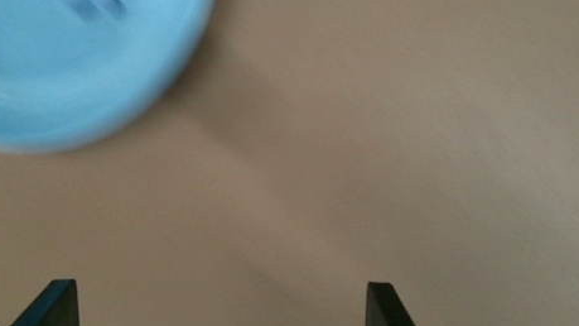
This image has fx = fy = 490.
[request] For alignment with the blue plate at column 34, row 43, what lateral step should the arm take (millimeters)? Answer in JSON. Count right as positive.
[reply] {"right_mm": -98}
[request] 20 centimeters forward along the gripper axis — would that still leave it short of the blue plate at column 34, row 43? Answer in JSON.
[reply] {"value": false}
